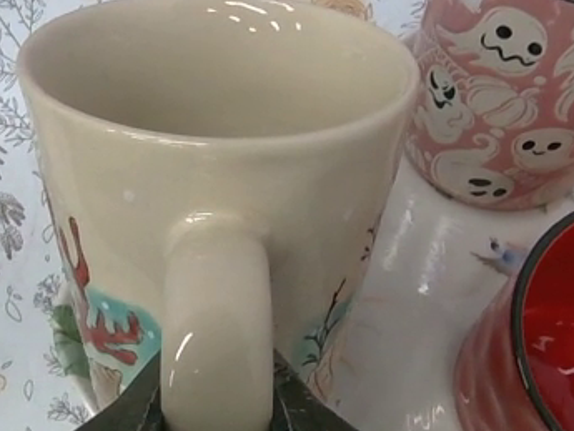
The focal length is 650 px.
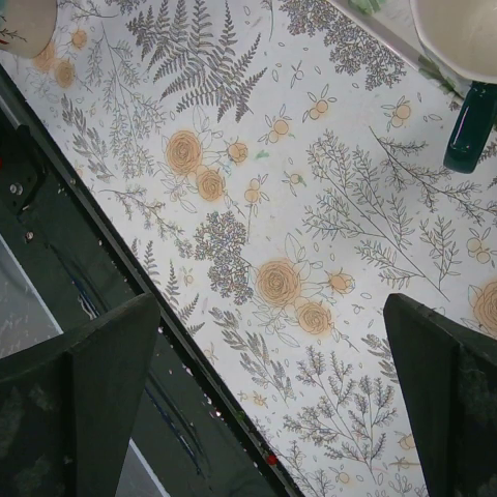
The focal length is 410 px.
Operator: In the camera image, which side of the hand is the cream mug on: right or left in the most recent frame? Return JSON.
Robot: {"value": "right"}
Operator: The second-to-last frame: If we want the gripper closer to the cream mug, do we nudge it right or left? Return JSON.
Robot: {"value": "left"}
